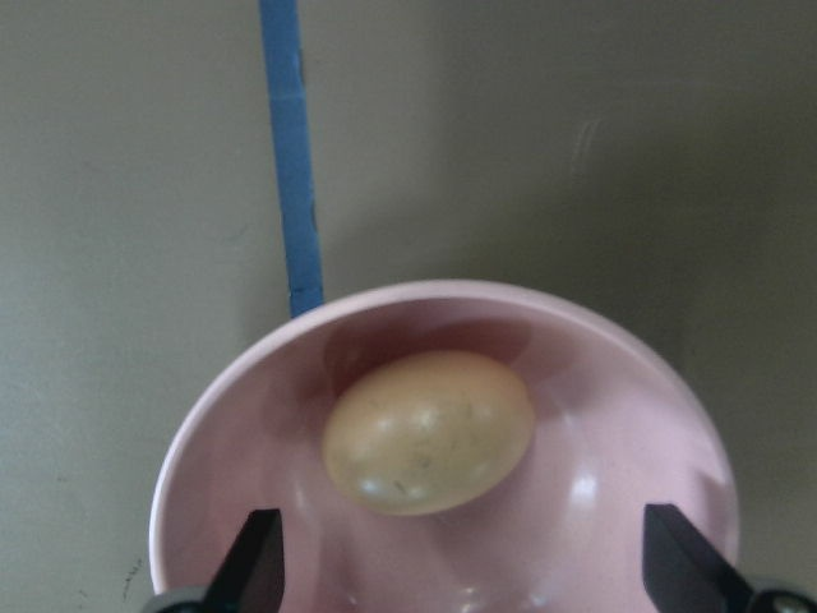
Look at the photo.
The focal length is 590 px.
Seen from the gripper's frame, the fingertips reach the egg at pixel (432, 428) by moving 0.7cm left, 2.7cm up and 0.4cm back.
